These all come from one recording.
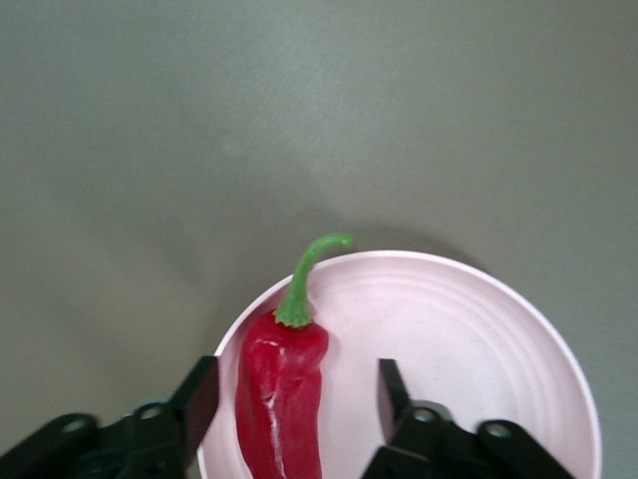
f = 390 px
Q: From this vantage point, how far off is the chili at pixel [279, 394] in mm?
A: 182 millimeters.
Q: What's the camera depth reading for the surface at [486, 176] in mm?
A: 207 millimeters.
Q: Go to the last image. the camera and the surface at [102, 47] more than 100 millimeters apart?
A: Yes.
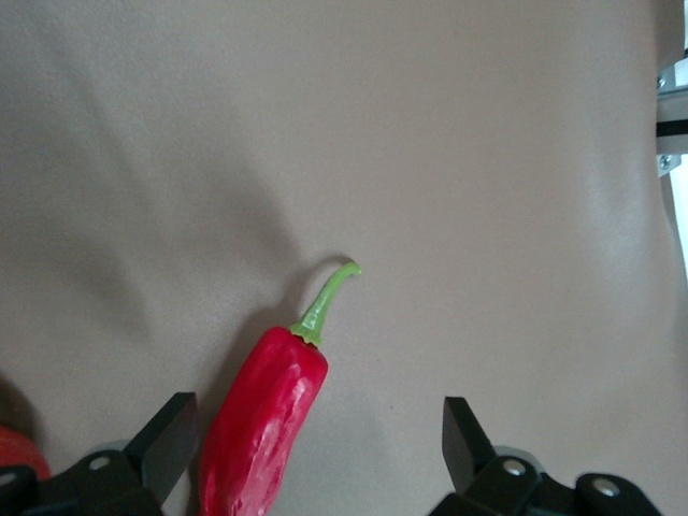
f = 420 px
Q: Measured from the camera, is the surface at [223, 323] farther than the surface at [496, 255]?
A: No.
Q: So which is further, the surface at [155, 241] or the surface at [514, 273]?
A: The surface at [514, 273].
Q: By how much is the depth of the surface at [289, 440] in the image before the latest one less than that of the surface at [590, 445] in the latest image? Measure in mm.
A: 162 millimeters.
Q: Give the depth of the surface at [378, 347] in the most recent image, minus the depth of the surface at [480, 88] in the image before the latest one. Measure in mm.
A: 38 millimeters.
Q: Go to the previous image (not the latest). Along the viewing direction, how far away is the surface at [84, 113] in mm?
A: 229 millimeters.
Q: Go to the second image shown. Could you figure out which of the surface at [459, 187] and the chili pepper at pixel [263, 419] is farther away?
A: The surface at [459, 187].
